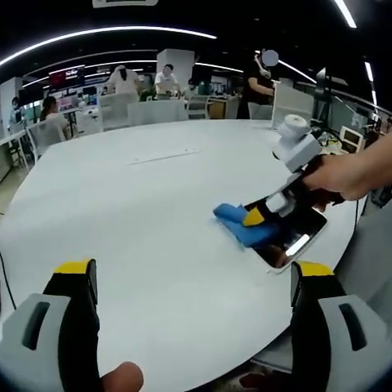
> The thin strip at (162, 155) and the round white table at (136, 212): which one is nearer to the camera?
The round white table is closest.
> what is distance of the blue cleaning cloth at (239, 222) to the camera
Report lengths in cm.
The camera is 31.0 cm from the blue cleaning cloth at (239, 222).
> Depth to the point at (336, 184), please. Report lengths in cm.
19.1 cm or so.
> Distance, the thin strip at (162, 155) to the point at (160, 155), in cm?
Estimated: 1.0 cm.
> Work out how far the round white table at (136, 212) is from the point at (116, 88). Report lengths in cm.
About 236.8 cm.
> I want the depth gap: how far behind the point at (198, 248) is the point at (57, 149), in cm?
Estimated 53.5 cm.
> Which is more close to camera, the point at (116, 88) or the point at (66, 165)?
The point at (66, 165) is nearer.
